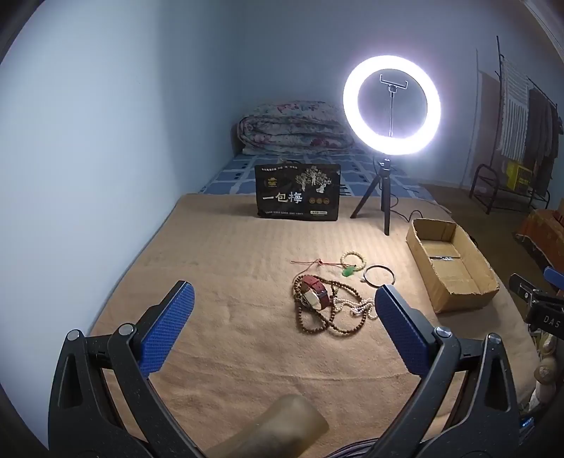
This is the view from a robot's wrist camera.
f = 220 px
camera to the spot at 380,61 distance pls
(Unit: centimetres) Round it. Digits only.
37
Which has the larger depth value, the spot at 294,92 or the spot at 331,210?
spot at 294,92
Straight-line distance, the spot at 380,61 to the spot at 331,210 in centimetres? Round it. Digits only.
43
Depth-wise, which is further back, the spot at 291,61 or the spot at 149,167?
spot at 291,61
